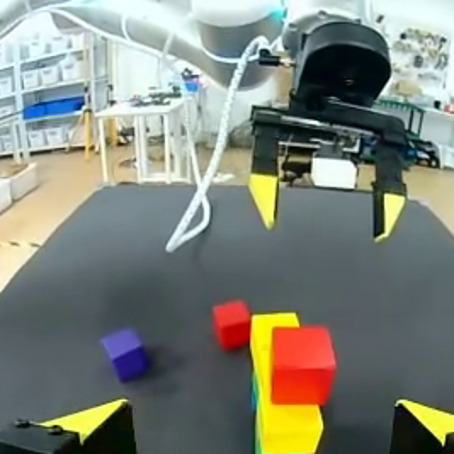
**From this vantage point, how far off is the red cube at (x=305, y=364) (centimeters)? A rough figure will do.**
About 17 cm

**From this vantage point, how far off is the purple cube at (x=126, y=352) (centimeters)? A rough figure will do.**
About 28 cm

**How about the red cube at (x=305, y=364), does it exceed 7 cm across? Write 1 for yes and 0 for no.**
0

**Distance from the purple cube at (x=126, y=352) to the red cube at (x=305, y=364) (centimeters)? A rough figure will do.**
About 18 cm

